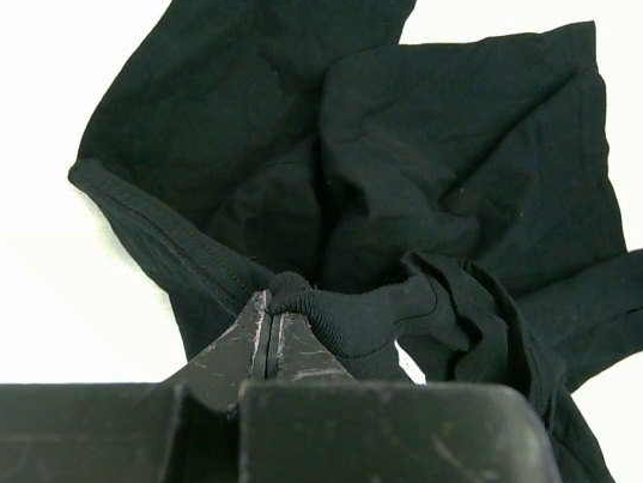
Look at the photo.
the spot at (x=53, y=327) depth from viewpoint ... 24 centimetres.
the spot at (x=164, y=142) depth ... 26 centimetres.
distance between the spot at (x=456, y=101) and the spot at (x=537, y=342) ... 17 centimetres.
depth to the spot at (x=381, y=236) ... 26 centimetres.
deeper of the spot at (x=184, y=384) and the spot at (x=456, y=101) ... The spot at (x=456, y=101).
the spot at (x=461, y=230) z-depth ... 30 centimetres.
sensor-to-spot at (x=537, y=342) distance ... 29 centimetres.
